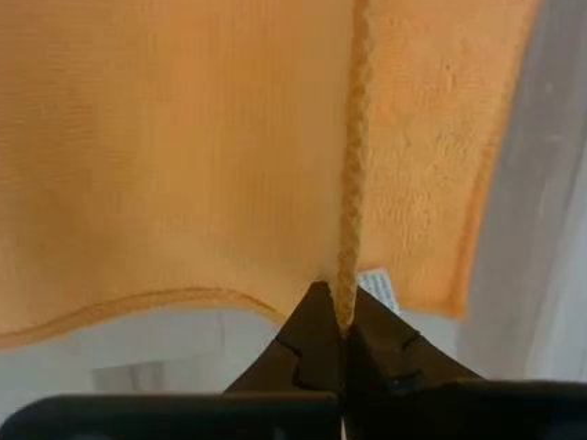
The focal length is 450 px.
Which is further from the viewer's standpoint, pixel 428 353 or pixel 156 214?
pixel 156 214

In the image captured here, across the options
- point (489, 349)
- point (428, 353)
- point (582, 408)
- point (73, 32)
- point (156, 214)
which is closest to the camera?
point (582, 408)

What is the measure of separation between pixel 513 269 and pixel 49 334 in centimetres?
15.4

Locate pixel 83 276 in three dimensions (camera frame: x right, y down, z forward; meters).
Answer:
(-0.060, 0.016, 0.126)

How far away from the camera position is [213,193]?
12.7cm

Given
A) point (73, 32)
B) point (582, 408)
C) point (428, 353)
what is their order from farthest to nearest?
point (73, 32), point (428, 353), point (582, 408)

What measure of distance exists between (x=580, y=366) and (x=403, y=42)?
0.160 meters

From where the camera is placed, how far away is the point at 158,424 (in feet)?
0.112

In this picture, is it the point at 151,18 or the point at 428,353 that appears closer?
the point at 428,353

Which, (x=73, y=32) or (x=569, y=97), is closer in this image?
(x=73, y=32)

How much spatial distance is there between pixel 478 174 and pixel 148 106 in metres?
0.099

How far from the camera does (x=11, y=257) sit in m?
0.118

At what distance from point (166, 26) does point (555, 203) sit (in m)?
0.135

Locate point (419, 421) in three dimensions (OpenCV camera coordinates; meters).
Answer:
(0.015, 0.024, 0.052)

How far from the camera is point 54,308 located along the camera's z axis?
0.415 feet

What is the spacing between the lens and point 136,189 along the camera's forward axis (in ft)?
0.397

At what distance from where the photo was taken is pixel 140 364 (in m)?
0.146

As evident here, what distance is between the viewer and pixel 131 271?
12.9 centimetres

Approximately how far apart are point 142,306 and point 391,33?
10.4 cm

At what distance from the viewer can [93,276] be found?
4.99 inches

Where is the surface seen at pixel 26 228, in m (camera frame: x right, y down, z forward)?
(-0.071, 0.002, 0.116)

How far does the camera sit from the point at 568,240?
16.1 centimetres

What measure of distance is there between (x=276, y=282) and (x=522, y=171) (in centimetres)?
8.7
